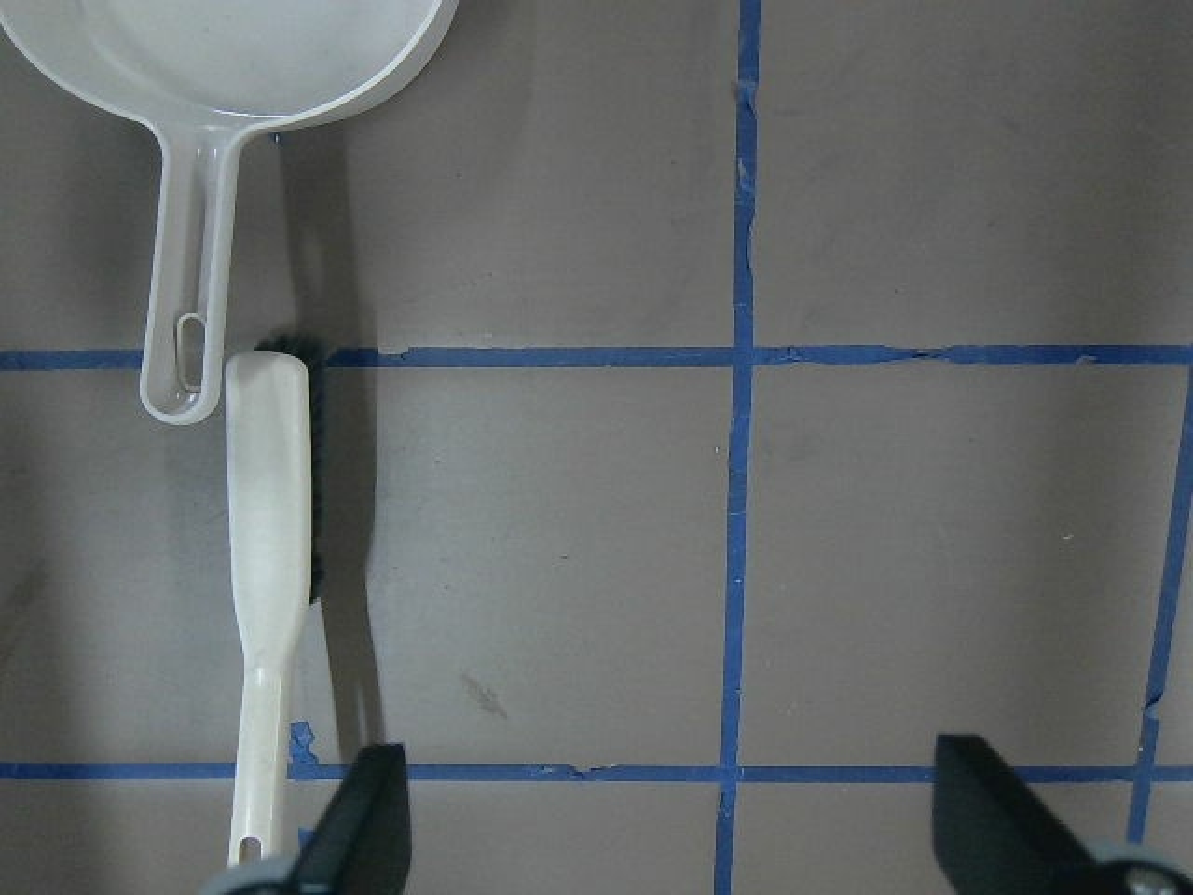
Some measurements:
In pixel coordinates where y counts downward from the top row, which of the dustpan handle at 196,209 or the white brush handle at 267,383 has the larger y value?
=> The white brush handle.
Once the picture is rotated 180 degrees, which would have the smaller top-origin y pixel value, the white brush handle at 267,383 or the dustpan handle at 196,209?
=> The white brush handle.
